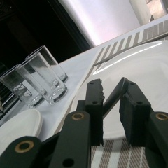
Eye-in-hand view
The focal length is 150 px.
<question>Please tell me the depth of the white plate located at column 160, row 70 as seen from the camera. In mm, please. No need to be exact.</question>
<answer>218 millimetres</answer>
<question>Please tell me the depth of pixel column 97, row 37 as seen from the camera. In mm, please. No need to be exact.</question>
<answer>1990 millimetres</answer>
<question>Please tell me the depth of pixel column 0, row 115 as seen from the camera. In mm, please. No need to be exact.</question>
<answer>462 millimetres</answer>
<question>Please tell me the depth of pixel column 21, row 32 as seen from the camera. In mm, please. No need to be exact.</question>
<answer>1588 millimetres</answer>
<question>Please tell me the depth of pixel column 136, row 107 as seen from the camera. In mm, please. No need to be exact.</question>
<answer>73 millimetres</answer>
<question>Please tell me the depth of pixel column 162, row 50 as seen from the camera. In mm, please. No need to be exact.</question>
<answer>241 millimetres</answer>
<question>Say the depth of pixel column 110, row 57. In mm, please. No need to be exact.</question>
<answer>376 millimetres</answer>
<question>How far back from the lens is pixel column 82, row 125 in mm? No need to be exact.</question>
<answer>66 millimetres</answer>
